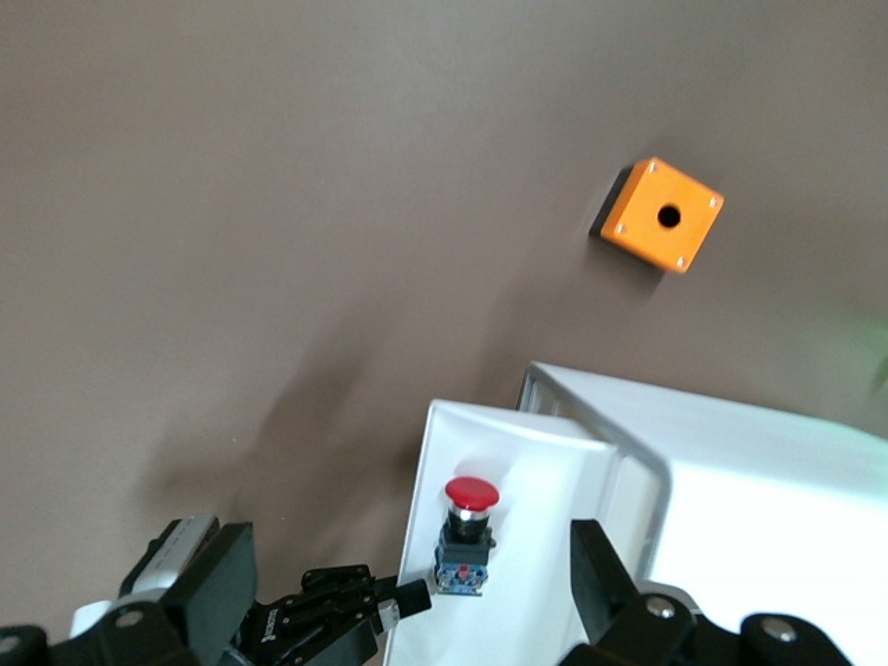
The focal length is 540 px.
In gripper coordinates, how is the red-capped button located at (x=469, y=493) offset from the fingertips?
Right by 28 mm; down by 72 mm; forward by 198 mm.
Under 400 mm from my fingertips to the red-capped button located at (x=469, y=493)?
Yes.
